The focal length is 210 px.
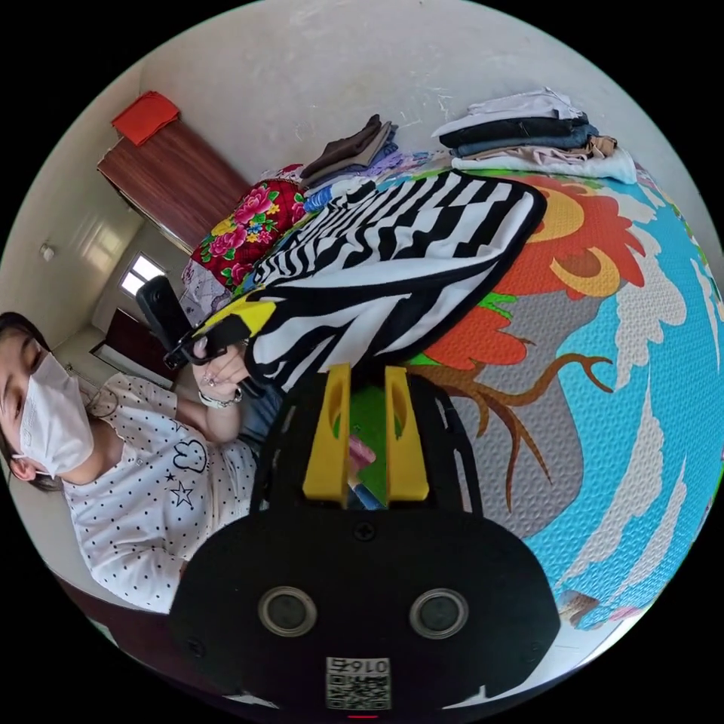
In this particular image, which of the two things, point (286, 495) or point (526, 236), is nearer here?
point (286, 495)

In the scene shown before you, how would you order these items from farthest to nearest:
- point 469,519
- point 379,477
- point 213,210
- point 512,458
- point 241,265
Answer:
point 213,210 → point 241,265 → point 379,477 → point 512,458 → point 469,519

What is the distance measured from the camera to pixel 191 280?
3.713 ft

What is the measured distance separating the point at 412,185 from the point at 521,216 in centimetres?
46.3

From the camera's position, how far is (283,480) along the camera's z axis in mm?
62

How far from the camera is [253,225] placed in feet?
3.549

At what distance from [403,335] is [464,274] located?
112 mm

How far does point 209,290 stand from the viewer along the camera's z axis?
3.354ft

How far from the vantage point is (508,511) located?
129 millimetres

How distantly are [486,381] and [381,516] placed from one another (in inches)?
7.26

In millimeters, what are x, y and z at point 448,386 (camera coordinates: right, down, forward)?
(86, 18, 211)

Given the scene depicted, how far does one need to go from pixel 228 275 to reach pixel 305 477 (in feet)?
4.528

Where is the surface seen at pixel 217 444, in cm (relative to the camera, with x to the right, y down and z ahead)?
(-45.6, 23.2, 54.3)

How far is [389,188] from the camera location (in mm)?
610

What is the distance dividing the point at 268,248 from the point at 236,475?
4.052ft

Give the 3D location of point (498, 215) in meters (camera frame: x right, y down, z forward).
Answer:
(0.219, -0.252, 0.253)

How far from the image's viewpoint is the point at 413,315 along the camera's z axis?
251 millimetres

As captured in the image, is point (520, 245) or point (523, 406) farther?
point (520, 245)

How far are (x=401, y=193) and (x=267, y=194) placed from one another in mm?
1149

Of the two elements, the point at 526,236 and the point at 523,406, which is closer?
the point at 523,406

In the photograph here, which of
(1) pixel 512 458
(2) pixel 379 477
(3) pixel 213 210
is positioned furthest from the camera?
(3) pixel 213 210

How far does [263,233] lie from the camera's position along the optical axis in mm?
1077

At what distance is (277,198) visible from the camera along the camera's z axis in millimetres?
1074
